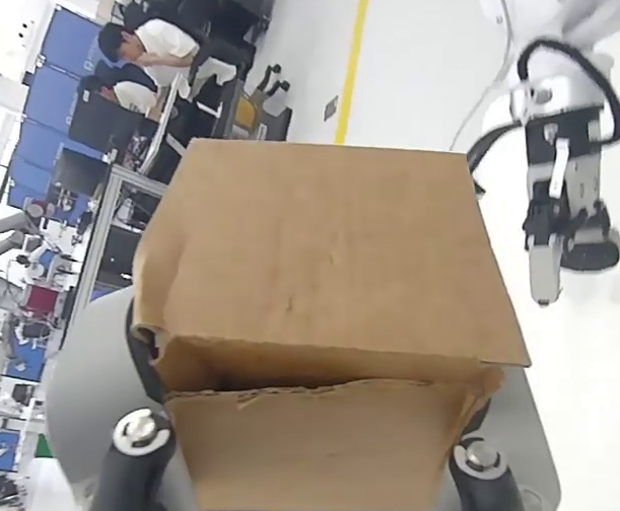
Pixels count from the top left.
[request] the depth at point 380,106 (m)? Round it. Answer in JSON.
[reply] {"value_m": 2.48}
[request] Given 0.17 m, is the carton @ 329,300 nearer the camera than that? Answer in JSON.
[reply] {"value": true}
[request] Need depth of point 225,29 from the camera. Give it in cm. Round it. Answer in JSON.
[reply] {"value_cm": 451}
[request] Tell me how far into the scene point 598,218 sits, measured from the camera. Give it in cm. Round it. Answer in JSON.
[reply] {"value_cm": 42}
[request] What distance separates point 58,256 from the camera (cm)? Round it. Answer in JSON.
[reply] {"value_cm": 373}
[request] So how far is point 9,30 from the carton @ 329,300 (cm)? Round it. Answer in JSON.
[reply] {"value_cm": 841}
